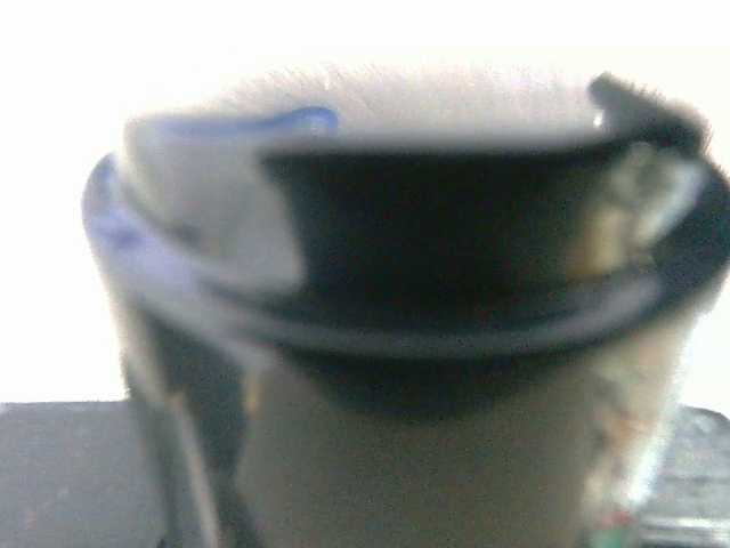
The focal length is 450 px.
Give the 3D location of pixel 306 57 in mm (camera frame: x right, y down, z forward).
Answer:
(-21, -80, 162)

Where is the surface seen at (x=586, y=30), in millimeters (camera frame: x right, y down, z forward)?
(85, -94, 169)

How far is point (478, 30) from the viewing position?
0.167 m

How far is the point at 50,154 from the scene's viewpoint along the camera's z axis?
0.157m

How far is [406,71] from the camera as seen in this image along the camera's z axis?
6.53 inches

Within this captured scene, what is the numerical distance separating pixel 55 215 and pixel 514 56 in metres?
0.178

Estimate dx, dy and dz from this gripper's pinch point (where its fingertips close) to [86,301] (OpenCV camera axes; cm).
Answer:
(-9.8, -0.8, 1.0)

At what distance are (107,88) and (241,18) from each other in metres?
0.054

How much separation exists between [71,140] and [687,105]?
232 millimetres

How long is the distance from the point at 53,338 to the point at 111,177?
0.203ft

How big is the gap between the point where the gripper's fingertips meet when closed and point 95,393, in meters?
0.100

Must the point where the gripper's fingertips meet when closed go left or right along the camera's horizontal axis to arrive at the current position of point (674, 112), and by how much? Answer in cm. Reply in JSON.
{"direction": "right", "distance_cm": 12.4}

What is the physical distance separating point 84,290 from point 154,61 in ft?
0.281

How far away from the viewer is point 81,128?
0.157 metres

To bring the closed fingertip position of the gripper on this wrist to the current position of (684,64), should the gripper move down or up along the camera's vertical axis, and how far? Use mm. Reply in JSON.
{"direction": "up", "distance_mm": 99}

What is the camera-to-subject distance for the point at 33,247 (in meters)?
0.157

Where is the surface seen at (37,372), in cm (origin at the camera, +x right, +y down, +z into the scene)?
(-11.8, 3.5, 15.9)

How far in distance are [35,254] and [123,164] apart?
4.4cm

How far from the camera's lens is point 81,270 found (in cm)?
15.9

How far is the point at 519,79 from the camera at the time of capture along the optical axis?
6.59 inches

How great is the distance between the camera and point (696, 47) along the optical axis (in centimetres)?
17.3

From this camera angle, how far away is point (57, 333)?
0.159 metres
